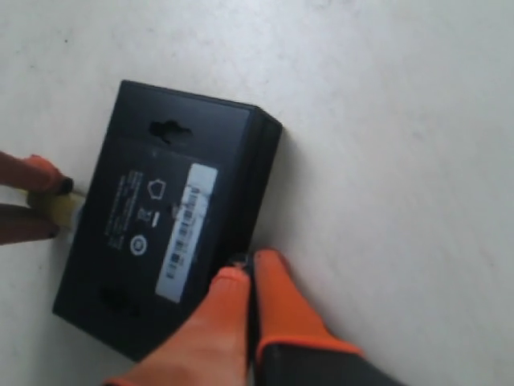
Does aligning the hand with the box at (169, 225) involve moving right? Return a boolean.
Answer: False
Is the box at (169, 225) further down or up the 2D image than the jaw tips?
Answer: Up
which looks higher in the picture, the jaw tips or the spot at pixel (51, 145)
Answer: The spot at pixel (51, 145)
